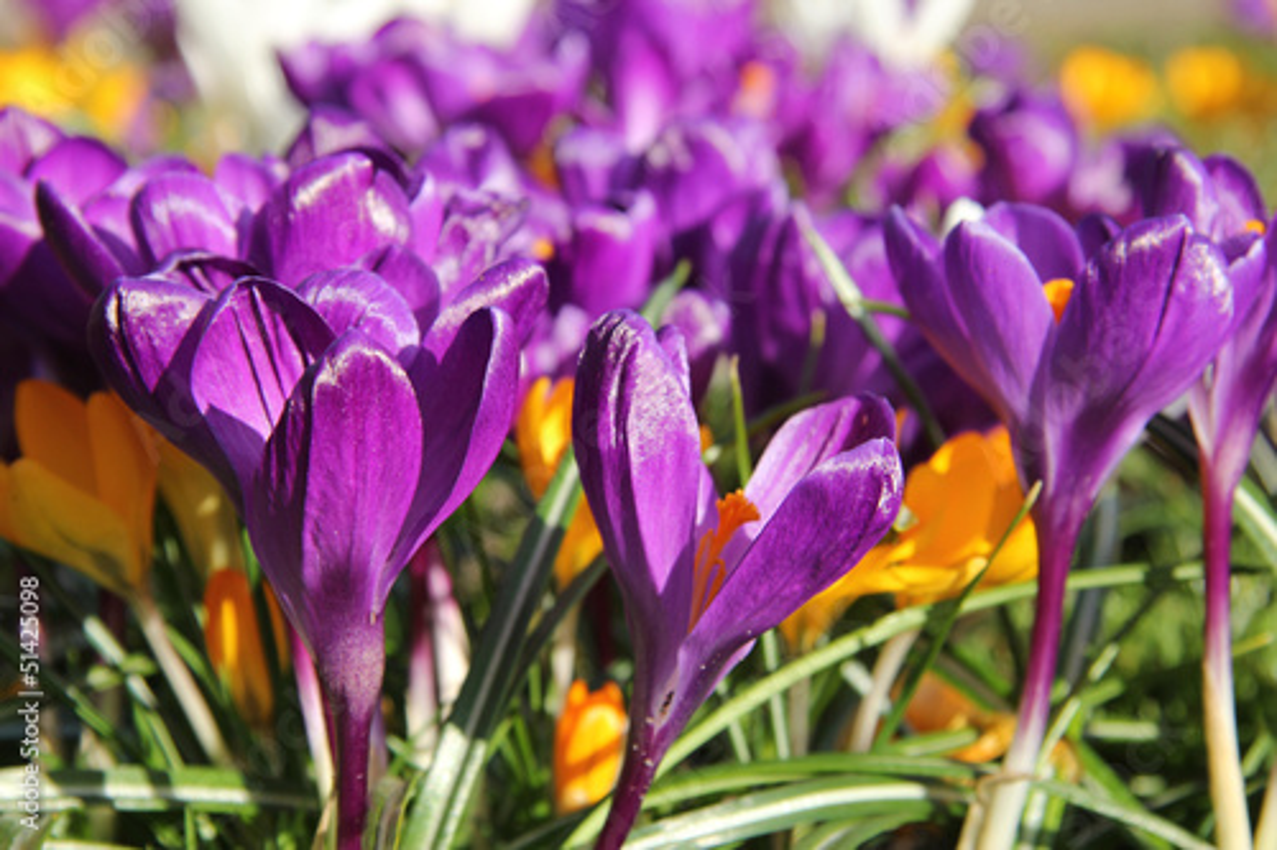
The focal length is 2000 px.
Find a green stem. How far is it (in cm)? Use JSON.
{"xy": [180, 680], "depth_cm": 30.9}
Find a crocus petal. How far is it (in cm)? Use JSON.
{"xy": [639, 470], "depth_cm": 24.3}
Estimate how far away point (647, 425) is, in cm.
24.3
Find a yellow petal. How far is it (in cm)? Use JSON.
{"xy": [123, 468], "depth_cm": 29.9}
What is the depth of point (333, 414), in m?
0.239
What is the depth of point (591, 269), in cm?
33.7
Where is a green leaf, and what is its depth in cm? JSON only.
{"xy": [491, 672], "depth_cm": 28.6}
